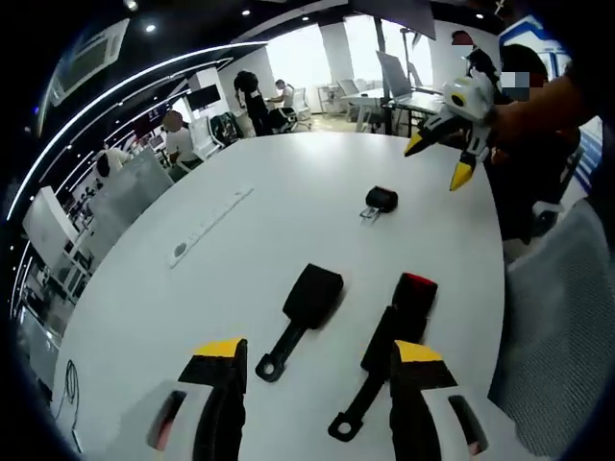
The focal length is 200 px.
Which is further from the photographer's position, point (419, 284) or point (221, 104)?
point (221, 104)

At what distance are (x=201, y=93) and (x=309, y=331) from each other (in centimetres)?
432.8

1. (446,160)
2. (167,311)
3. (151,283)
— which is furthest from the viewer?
(446,160)

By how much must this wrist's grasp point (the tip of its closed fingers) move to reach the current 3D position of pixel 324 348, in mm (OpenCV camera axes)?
(6, 63, 95)

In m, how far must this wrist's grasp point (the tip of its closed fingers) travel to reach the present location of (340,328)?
0.119

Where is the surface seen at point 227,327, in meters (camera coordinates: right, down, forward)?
(-0.124, 0.119, 0.246)

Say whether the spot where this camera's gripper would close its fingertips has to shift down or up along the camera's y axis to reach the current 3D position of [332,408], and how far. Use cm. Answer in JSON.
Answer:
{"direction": "down", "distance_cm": 11.7}

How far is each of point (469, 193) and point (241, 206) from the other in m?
0.504

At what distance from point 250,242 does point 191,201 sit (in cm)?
34.4

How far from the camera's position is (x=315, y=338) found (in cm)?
22.1

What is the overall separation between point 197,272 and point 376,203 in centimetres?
34.8

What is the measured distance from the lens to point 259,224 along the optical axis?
378mm

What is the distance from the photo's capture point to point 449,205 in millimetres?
320

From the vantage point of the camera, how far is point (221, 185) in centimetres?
54.1

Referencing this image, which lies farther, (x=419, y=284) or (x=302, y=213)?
(x=302, y=213)

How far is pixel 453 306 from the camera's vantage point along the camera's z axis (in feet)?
0.673

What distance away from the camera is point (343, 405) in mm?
161

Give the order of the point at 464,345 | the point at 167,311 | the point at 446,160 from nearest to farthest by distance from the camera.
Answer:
the point at 464,345 < the point at 167,311 < the point at 446,160

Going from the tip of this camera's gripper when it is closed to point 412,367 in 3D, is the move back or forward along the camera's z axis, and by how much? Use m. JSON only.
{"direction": "back", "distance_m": 0.045}

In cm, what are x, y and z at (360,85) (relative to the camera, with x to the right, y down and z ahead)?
(58.5, -205.0, 202.5)

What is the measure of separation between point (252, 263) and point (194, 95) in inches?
162.32

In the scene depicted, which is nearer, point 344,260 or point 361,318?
point 361,318

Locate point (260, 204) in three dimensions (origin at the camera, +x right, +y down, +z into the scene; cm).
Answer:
(-12.0, -8.4, 42.5)

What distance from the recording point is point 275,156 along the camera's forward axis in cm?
59.8

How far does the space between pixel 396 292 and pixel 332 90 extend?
4360 mm

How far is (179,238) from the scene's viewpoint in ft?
1.355

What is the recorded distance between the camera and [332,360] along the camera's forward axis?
199 millimetres
